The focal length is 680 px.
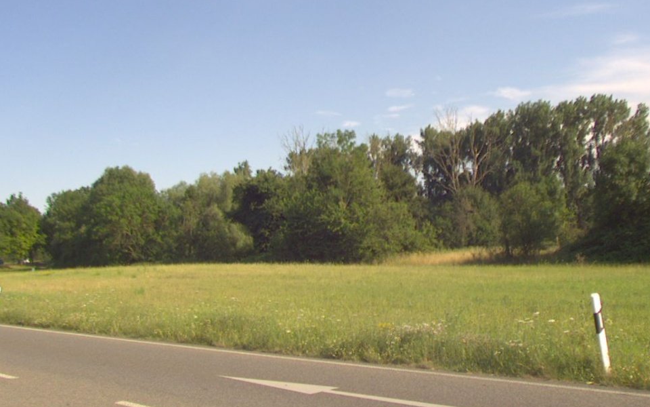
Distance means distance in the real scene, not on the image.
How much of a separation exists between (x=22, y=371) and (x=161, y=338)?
409 cm

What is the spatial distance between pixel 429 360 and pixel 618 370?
257 cm

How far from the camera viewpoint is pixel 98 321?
1765 centimetres

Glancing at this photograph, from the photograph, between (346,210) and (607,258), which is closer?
(607,258)

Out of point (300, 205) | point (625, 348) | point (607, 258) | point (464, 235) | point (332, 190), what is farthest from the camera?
point (464, 235)

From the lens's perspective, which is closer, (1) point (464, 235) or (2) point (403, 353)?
(2) point (403, 353)

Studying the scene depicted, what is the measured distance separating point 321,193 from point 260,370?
217 feet

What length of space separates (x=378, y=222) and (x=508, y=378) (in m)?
60.4

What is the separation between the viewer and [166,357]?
11.4 meters

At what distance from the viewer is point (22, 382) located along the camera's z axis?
358 inches

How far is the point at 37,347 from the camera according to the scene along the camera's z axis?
44.6 ft

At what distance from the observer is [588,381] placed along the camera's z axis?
802cm

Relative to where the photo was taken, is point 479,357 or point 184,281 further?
point 184,281

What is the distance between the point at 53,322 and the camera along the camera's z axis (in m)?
17.7

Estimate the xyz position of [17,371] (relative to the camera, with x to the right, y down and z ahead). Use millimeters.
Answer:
(-4713, 2498, 10261)

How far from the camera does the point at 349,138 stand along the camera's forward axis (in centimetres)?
6728

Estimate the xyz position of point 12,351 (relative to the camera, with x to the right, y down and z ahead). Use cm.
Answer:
(-623, 286, 1339)

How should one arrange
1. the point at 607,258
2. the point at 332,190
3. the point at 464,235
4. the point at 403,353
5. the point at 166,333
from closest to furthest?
1. the point at 403,353
2. the point at 166,333
3. the point at 607,258
4. the point at 332,190
5. the point at 464,235

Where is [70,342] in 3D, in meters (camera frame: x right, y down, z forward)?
(-5.48, 2.92, 14.48)

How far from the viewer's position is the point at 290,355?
11.3m

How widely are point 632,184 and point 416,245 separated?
2697 cm

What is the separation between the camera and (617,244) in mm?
42751

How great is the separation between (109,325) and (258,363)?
272 inches
